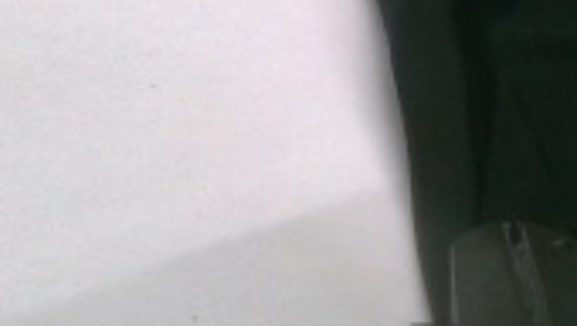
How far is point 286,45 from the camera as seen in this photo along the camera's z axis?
147 mm

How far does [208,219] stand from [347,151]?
2.9 centimetres

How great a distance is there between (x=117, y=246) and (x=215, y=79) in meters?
0.036

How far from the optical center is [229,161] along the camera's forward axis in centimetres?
13.2

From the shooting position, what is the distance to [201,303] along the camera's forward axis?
0.388ft

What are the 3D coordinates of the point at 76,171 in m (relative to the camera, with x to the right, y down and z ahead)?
(-0.032, 0.002, 0.126)

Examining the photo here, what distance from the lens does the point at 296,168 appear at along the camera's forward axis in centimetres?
13.4

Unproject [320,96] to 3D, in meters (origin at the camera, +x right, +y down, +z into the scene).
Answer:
(0.007, -0.012, 0.143)

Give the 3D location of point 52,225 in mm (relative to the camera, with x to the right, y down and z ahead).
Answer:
(-35, 10, 120)

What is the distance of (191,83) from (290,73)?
0.018 m

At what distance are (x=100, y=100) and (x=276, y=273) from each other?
0.041 meters

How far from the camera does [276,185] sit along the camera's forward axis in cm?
13.2

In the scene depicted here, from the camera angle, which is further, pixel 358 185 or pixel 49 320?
pixel 358 185

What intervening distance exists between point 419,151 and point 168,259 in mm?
47

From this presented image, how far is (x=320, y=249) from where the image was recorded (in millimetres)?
127

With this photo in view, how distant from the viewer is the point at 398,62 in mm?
143

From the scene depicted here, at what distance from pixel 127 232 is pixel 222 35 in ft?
0.143

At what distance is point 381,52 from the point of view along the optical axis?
0.147 meters

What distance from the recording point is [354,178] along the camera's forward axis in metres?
0.136
